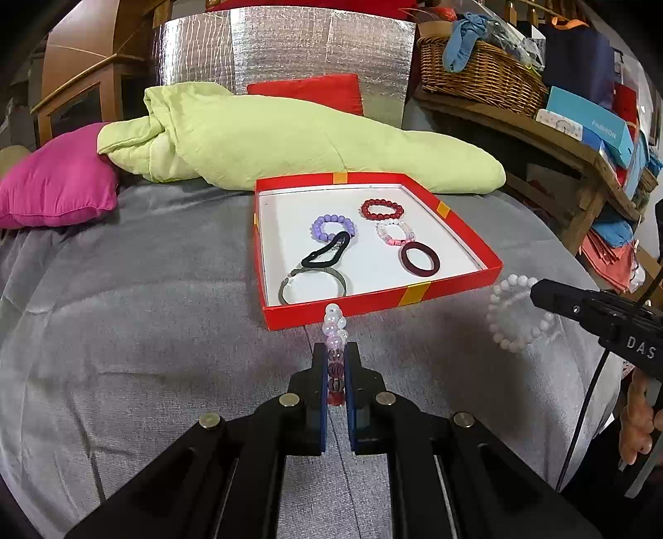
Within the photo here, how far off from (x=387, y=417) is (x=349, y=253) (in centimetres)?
22.8

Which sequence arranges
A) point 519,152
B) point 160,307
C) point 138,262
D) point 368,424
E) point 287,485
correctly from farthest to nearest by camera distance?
point 519,152 > point 138,262 > point 160,307 > point 287,485 > point 368,424

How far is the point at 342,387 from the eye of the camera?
114 mm

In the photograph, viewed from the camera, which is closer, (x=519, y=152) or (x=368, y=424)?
(x=368, y=424)

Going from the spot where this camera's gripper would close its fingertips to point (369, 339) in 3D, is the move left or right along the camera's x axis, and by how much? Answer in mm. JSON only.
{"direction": "right", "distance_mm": 32}

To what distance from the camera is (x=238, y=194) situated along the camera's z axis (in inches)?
16.02

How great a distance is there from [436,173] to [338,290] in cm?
35.3

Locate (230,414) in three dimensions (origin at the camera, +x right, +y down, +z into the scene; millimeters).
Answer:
(-71, 92, 153)

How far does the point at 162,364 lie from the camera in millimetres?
172

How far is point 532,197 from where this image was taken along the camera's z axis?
0.64m

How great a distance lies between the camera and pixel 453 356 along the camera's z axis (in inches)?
7.76

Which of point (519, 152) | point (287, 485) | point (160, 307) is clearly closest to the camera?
point (287, 485)

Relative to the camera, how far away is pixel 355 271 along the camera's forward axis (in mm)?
265

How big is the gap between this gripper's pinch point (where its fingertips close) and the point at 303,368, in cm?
6.7

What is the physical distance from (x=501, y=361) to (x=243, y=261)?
0.29m

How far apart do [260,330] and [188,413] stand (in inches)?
3.70

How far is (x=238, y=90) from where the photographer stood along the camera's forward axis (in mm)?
694

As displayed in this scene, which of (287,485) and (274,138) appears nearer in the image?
(287,485)

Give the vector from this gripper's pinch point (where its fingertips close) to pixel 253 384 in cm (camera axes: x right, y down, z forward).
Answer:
(-5.7, 3.9, 4.2)

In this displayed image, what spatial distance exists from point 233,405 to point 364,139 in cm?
43.7

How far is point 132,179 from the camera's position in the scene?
36.3cm

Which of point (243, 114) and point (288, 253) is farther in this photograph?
point (243, 114)

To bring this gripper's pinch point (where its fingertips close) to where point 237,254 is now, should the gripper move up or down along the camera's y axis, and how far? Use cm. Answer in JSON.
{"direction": "up", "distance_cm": 7.0}

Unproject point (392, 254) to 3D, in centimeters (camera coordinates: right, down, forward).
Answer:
(7.2, -3.5, 28.8)

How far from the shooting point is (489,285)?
0.871 ft

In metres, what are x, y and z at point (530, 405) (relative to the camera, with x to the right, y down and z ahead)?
(0.183, 0.111, 0.159)

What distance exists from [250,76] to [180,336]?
949 mm
